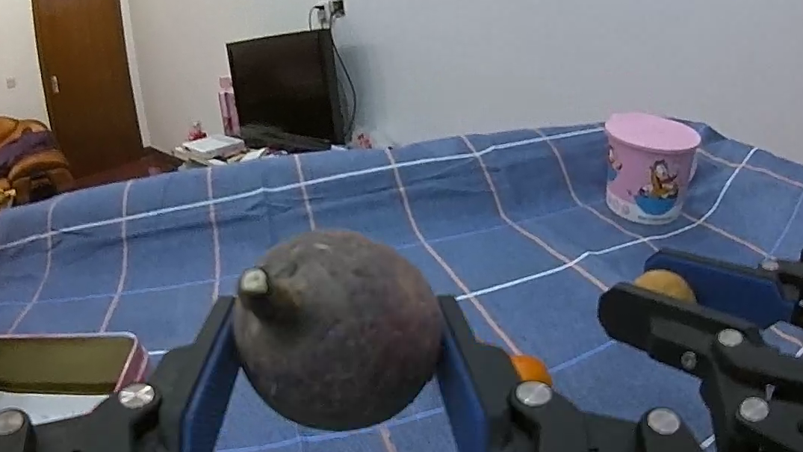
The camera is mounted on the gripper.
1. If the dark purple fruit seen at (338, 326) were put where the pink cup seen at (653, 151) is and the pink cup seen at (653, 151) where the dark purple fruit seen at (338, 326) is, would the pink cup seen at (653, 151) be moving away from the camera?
no
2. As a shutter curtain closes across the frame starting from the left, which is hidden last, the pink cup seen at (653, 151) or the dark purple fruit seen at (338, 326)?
the pink cup
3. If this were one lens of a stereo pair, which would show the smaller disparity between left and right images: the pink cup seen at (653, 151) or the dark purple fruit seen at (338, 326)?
the pink cup
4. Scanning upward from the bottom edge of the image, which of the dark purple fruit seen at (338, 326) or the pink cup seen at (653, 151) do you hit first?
the dark purple fruit
